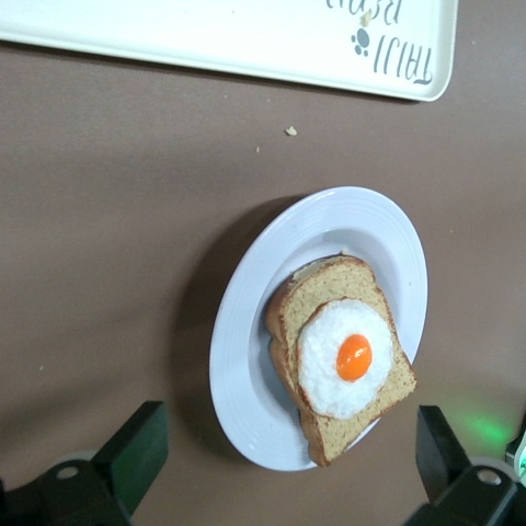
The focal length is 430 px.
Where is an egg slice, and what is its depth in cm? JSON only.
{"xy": [345, 340], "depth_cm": 31.5}
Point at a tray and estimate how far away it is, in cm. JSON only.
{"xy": [389, 48], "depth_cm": 34.2}
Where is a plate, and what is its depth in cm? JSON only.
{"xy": [351, 219], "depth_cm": 31.1}
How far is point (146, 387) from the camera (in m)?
0.265
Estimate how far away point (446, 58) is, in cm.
38.2
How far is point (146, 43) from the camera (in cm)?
22.3
